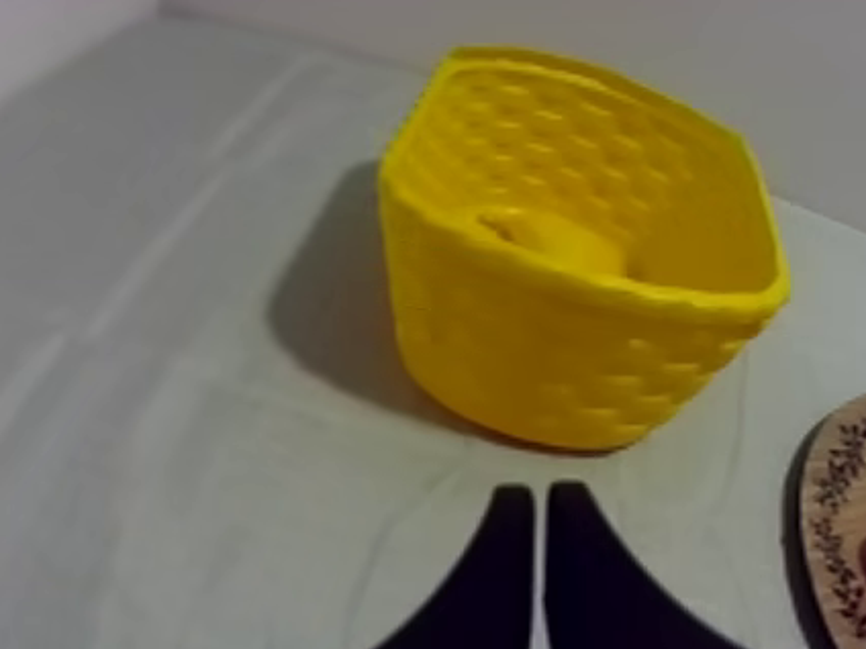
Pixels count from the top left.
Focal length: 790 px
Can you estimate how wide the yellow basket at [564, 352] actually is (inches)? 7.1 inches or so.
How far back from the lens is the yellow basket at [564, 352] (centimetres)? Approximately 34.3 centimetres.
